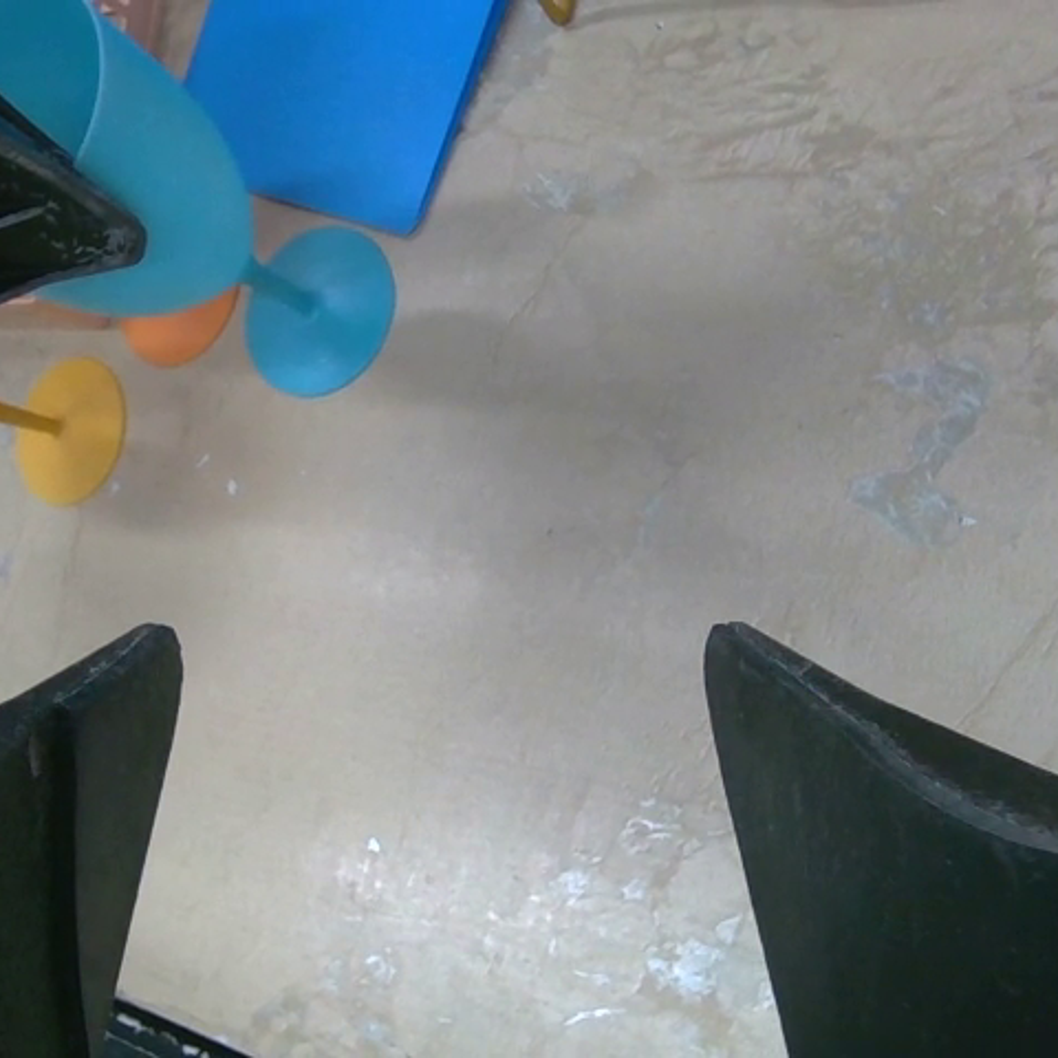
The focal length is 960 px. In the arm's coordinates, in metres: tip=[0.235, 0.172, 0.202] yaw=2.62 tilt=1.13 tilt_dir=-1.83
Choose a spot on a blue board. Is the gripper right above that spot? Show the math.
Blue board: pixel (327, 78)
Going straight down, the gripper lands at: (730, 675)
Error right in the picture ≈ -0.157 m
Error up in the picture ≈ 0.261 m
Picture right, in the arm's axes = (cos(yaw), sin(yaw)) = (cos(2.62), sin(2.62)) = (-0.867, 0.498)
Picture up, in the arm's axes = (-sin(yaw), cos(yaw)) = (-0.498, -0.867)
Move = error right · picture right + error up · picture up = -0.157 · (-0.867, 0.498) + 0.261 · (-0.498, -0.867) = (0.006, -0.304) m
Target = tip + move = (0.235, 0.172) + (0.006, -0.304) = (0.241, -0.132) m
Length of the move = √(0.006² + (-0.304)²) = 0.304 m
Lined up (within 0.02 m)? 0.304 ≥ 0.02, so no
